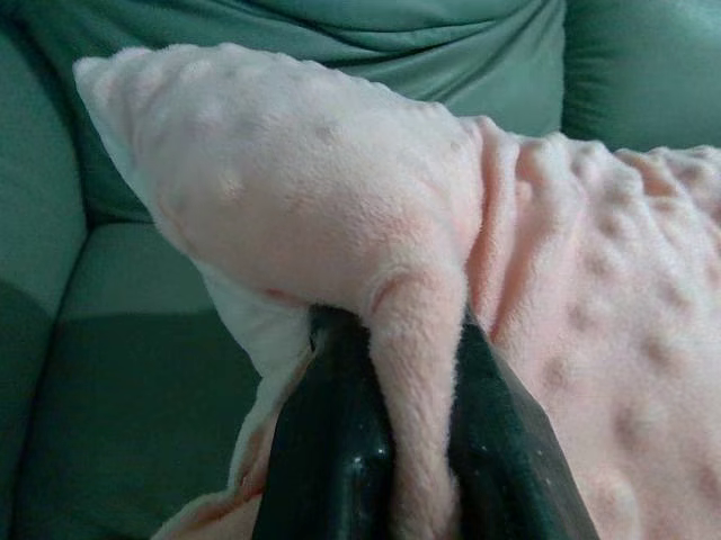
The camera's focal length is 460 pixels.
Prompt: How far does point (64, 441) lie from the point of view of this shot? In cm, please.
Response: 28.1 centimetres.

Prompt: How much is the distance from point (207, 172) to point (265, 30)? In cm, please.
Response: 30.5 centimetres.

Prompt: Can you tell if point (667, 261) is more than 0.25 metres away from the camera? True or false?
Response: False.

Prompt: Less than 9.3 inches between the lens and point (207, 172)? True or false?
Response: True.

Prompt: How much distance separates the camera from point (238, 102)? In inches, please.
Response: 4.3 inches.

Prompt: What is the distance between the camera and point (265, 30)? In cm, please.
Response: 34.8 centimetres.

